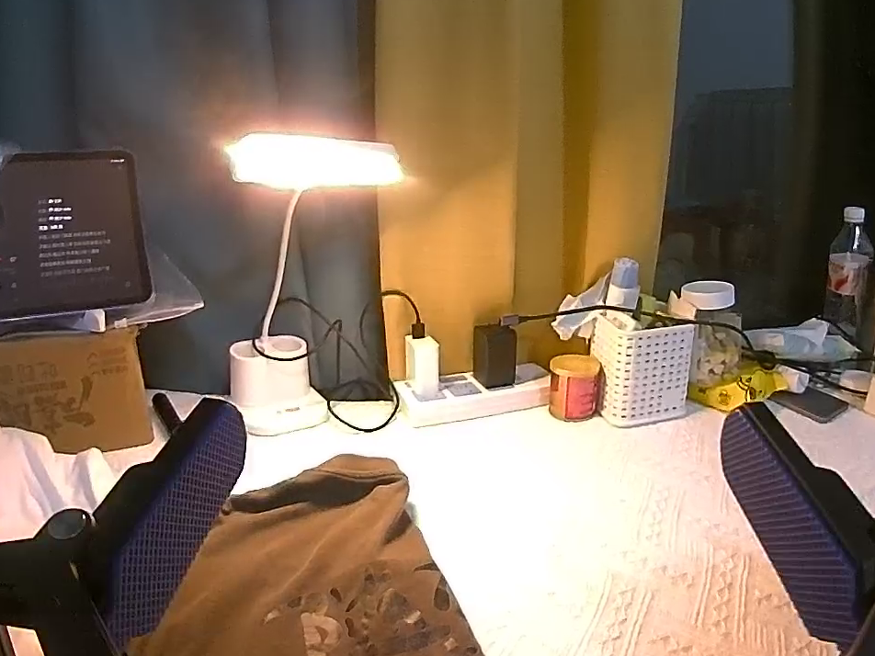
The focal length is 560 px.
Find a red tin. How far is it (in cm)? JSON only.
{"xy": [573, 387], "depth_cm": 59.2}
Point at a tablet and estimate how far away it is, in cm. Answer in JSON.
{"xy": [29, 236], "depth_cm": 39.3}
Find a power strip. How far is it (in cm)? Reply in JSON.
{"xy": [471, 396], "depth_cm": 60.2}
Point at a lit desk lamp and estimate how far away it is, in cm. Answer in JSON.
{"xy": [316, 160], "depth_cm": 44.3}
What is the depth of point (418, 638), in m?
0.273
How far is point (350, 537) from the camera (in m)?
0.356
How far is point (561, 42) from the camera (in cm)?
62.1
